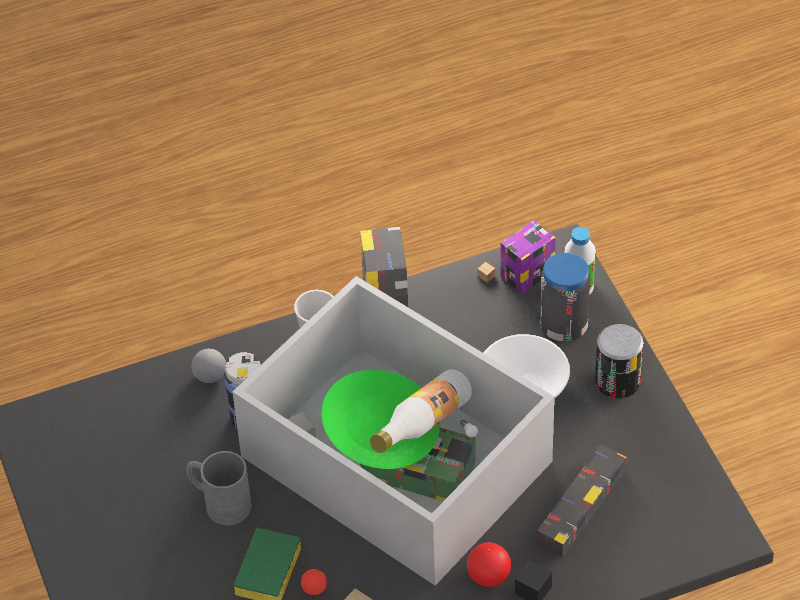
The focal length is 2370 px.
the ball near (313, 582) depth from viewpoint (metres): 3.61
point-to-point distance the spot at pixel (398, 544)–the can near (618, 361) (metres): 0.47
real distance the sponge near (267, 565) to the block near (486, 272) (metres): 0.69
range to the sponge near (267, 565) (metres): 3.64
